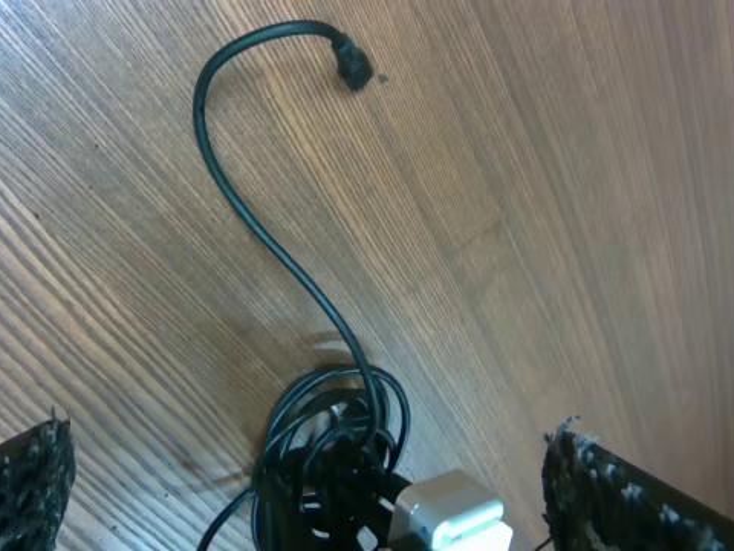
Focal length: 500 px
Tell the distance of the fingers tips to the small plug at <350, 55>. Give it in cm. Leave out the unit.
23

